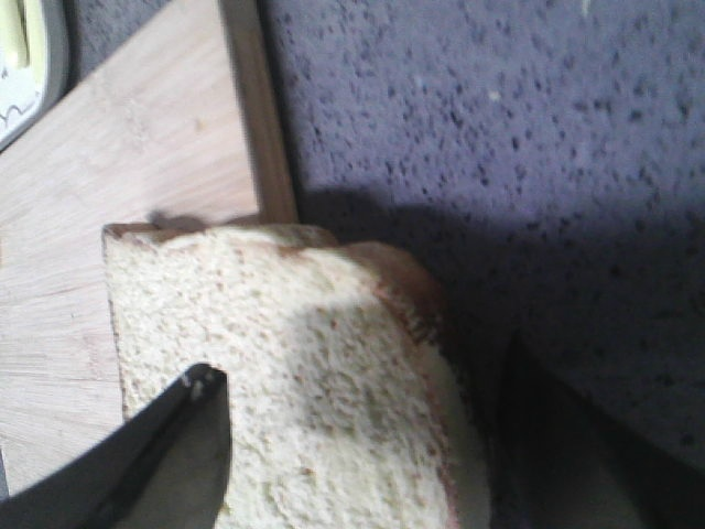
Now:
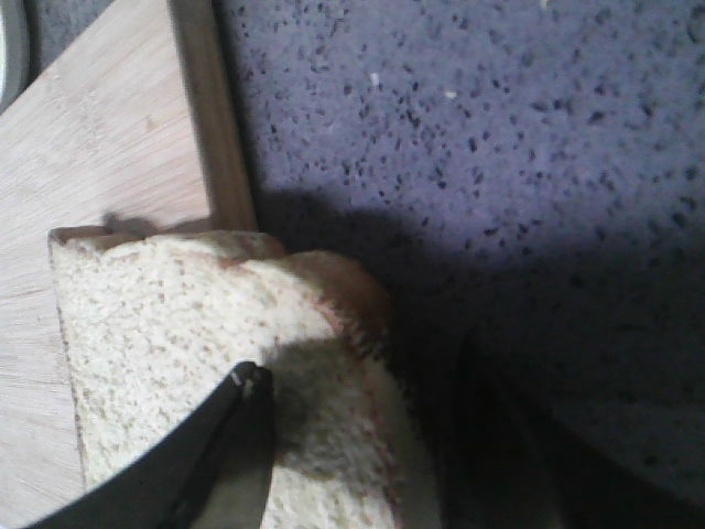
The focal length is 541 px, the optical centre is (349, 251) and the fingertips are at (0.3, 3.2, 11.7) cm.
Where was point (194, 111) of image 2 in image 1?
[243, 113]
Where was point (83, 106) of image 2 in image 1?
[129, 109]
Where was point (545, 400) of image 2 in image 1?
[586, 385]
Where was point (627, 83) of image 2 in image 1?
[664, 83]
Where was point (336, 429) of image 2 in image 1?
[391, 412]
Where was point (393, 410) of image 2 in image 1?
[447, 394]
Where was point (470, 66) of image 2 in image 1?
[514, 69]
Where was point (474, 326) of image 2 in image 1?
[516, 317]
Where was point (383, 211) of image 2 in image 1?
[427, 207]
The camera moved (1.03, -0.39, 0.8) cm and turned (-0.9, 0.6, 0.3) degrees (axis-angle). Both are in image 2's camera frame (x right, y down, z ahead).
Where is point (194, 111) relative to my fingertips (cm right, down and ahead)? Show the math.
Match in image 1: (243, 113)
Lens distortion: small
Corrected for the turn = (243, 113) rotated by (0.9, -0.6, -0.3) degrees = (236, 104)
Parallax in x = 236 - 194 = 42 px
Pixels from centre = 236 - 349 = -113 px
Depth = (focal length · move right - pixels from centre · move ahead) / parallax = (541 · 1.03 - (-113) · 0.8) / 42 = (557.23 - (-90.4)) / 42 = 647.63 / 42 = 15.4 cm
Right of the camera = (x - centre x) · depth / focal length = (194 - 349) · 15.4 / 541 = -4.4 cm
Down from the camera = (y - centre y) · depth / focal length = (111 - 251) · 15.4 / 541 = -4.0 cm
Offset = (right, down, depth) - fingertips = (-4.4, -4.0, 15.4) - (0.3, 3.2, 11.7) = (-4.7, -7.2, 3.7) cm
Would the fingertips close on that exact spot? no
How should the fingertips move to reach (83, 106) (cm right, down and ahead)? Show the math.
Match in image 1: (129, 109)
Lens distortion: small
Corrected for the turn = (129, 109) rotated by (0.9, -0.6, -0.3) degrees = (121, 100)
Parallax in x = 121 - 83 = 38 px
Pixels from centre = 121 - 349 = -228 px
Depth = (focal length · move right - pixels from centre · move ahead) / parallax = (541 · 1.03 - (-228) · 0.8) / 38 = (557.23 - (-182.4)) / 38 = 739.63 / 38 = 19.5 cm
Right of the camera = (x - centre x) · depth / focal length = (83 - 349) · 19.5 / 541 = -9.6 cm
Down from the camera = (y - centre y) · depth / focal length = (106 - 251) · 19.5 / 541 = -5.2 cm
Offset = (right, down, depth) - fingertips = (-9.6, -5.2, 19.5) - (0.3, 3.2, 11.7) = (-9.9, -8.4, 7.8) cm
Would the fingertips close on that exact spot? no
